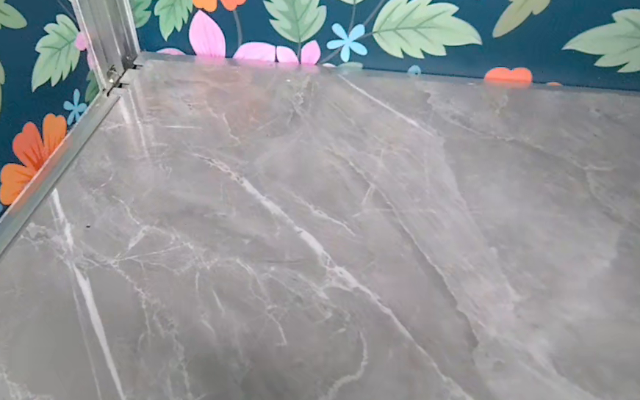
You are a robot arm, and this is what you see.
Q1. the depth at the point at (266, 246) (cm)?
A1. 29.0 cm.

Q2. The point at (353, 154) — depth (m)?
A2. 0.345 m.

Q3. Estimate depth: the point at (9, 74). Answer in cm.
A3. 35.7 cm.

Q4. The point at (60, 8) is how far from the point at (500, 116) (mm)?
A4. 369 mm.

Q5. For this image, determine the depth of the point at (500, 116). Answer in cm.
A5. 37.2 cm.

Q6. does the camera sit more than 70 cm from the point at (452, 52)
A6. No.

